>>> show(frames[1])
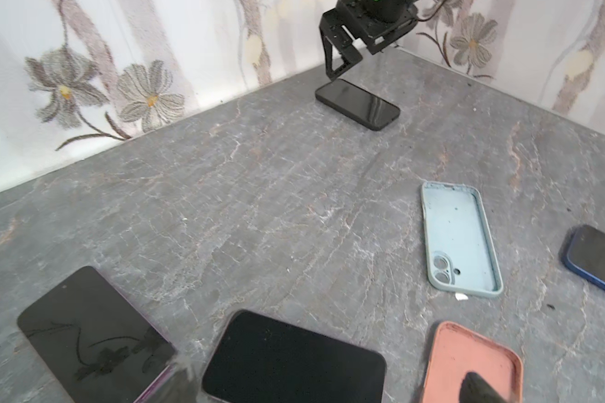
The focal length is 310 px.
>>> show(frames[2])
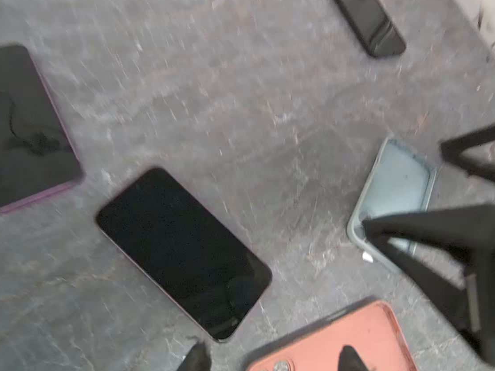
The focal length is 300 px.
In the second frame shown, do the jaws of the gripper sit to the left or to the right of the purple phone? right
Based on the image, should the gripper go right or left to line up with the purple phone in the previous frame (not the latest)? left
